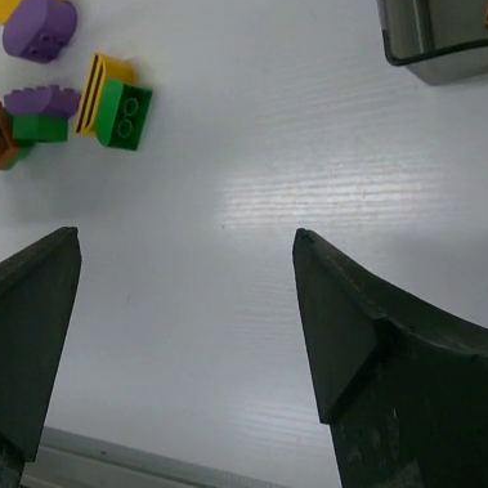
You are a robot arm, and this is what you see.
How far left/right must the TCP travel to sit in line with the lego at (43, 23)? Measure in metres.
0.124 m to the left
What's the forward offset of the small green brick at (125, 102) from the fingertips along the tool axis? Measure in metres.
around 0.186 m
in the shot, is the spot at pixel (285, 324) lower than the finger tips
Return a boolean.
true
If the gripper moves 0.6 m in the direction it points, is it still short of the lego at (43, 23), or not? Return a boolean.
false
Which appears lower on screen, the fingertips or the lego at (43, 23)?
the fingertips
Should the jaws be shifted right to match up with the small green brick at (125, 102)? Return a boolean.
false
